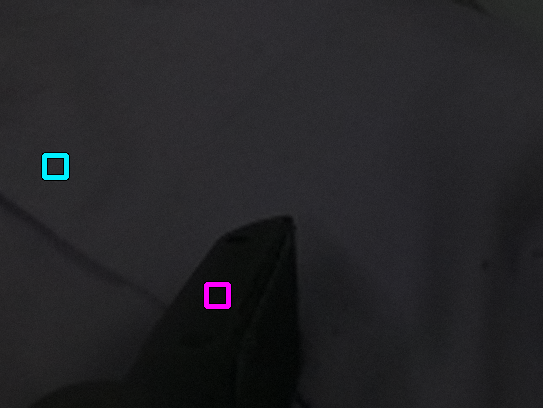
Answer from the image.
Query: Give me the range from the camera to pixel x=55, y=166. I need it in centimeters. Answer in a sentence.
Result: The distance from the camera to pixel x=55, y=166 is 11.6 cm.
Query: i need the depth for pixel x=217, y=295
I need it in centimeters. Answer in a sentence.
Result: The distance between the lens and pixel x=217, y=295 is 7.7 cm.
